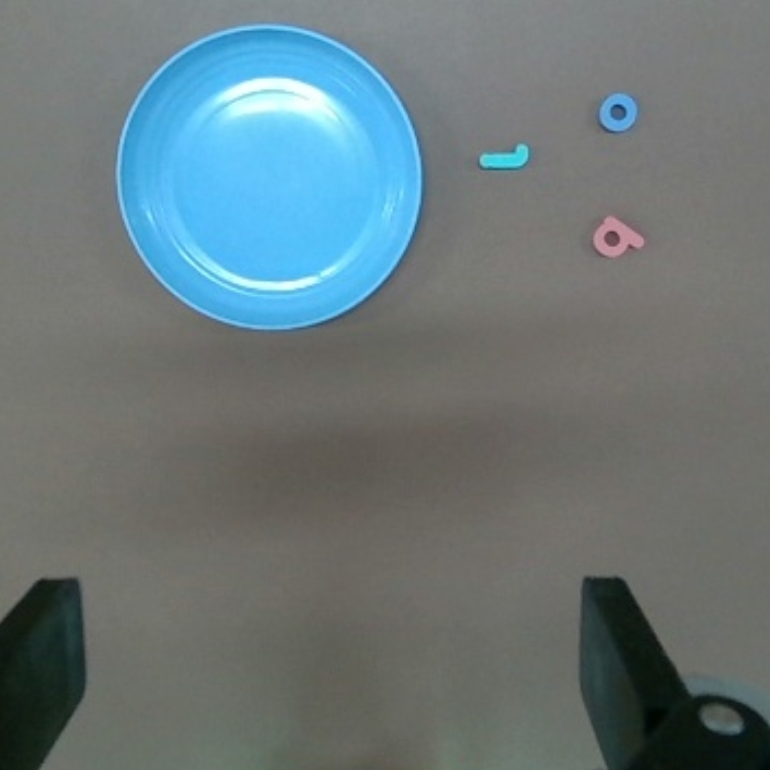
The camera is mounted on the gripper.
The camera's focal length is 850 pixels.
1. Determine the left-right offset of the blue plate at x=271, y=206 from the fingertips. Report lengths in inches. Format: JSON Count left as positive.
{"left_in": 2.7}
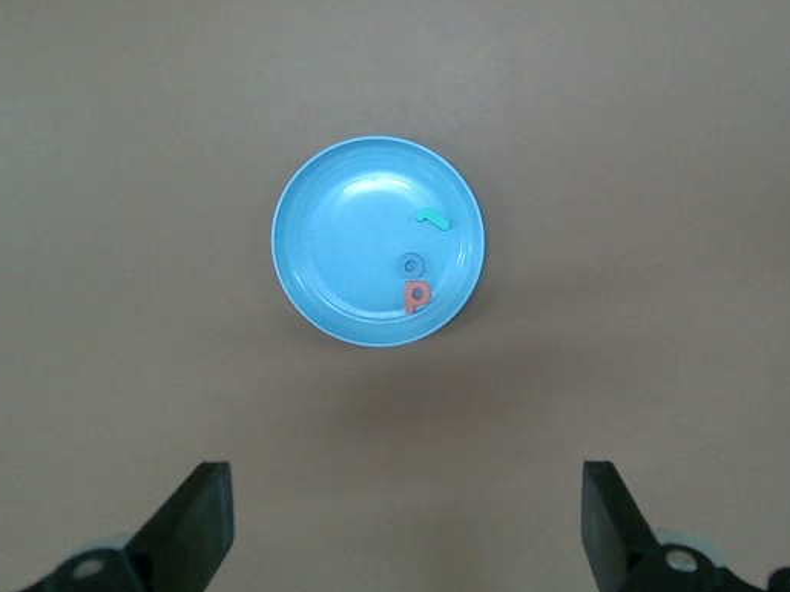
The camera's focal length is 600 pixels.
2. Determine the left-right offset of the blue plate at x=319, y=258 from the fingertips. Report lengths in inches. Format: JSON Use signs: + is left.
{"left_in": 4.4}
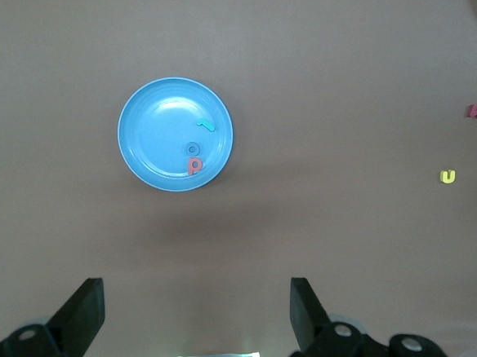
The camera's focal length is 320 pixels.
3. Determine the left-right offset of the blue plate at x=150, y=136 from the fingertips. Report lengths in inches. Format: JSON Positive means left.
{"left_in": 4.3}
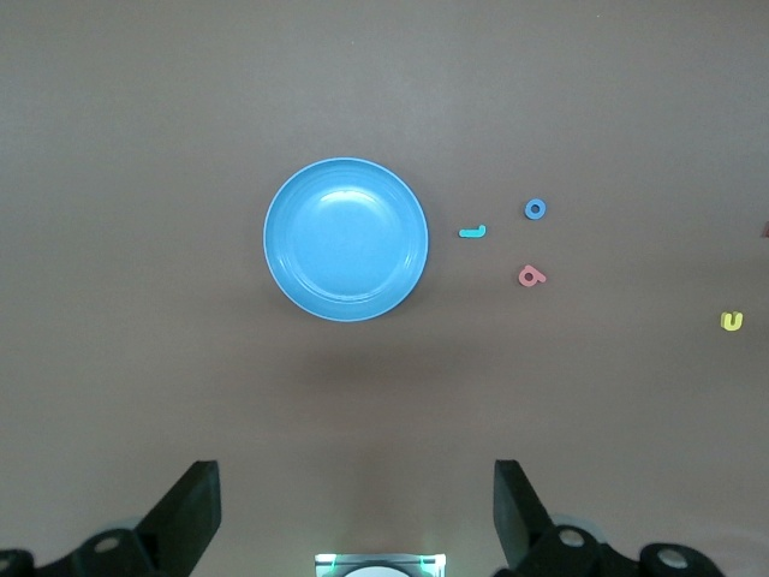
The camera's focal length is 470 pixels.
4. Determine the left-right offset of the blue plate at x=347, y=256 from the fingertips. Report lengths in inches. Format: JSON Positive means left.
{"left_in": 1.6}
